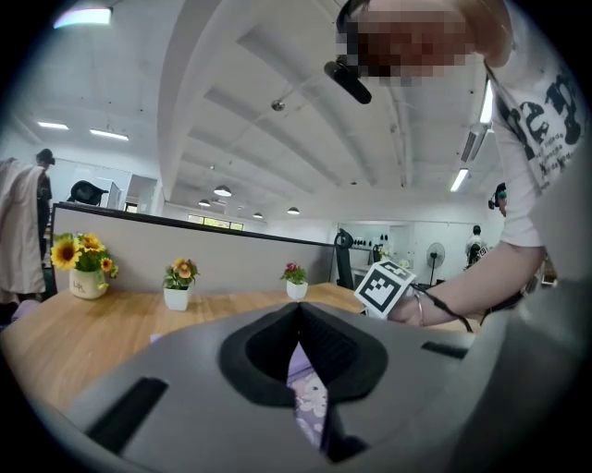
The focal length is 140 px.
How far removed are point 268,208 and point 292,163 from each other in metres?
2.88

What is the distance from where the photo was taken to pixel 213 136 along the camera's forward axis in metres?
2.95

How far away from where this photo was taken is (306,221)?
637.3 cm

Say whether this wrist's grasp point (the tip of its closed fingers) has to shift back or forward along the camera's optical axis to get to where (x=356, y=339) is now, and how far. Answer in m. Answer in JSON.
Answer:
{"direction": "back", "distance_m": 0.053}

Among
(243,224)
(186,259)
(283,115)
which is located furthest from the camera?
(243,224)

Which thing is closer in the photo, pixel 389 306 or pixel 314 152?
pixel 389 306

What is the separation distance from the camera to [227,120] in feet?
8.17

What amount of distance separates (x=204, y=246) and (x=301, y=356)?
52.0 cm

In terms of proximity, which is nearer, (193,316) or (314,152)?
(193,316)

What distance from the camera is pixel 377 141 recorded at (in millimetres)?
2688

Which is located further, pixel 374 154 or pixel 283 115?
pixel 374 154

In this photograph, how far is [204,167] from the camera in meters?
4.06

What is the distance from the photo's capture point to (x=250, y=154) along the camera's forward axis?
151.33 inches

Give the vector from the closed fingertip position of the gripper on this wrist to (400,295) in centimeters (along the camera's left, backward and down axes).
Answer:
(-14.2, -5.5, 3.2)

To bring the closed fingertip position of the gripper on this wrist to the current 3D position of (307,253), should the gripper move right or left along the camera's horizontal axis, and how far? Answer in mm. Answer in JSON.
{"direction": "right", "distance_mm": 77}

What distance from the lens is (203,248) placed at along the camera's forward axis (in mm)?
510

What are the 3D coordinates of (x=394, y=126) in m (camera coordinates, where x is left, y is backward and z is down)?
(-1.840, -1.893, -2.064)

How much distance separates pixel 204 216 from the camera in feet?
17.56

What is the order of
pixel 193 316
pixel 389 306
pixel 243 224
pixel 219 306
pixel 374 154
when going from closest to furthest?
1. pixel 389 306
2. pixel 193 316
3. pixel 219 306
4. pixel 374 154
5. pixel 243 224

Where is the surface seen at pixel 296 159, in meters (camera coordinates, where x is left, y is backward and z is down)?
(-0.007, -4.015, -2.376)

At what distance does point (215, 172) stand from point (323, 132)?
3.91 m

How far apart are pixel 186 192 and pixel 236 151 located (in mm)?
3147

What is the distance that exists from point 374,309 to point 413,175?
5290mm

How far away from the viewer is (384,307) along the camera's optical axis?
175mm

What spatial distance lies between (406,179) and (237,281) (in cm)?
514.0

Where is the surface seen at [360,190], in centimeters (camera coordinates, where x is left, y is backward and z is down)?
(-254.5, -514.3, -180.0)

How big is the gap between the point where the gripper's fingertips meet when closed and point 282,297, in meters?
0.49
